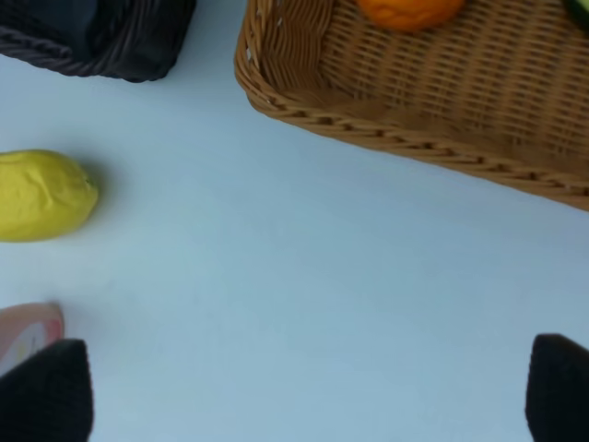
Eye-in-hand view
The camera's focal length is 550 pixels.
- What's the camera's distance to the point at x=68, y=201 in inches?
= 13.7
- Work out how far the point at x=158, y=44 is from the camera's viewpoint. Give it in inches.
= 12.8
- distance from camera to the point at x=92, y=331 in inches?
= 15.0
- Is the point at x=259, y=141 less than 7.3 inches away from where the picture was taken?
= no
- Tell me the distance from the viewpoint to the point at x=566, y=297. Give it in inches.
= 12.6
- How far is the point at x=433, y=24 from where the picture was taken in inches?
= 12.2
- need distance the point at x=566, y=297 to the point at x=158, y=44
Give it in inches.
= 10.8
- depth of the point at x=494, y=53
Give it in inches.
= 12.7
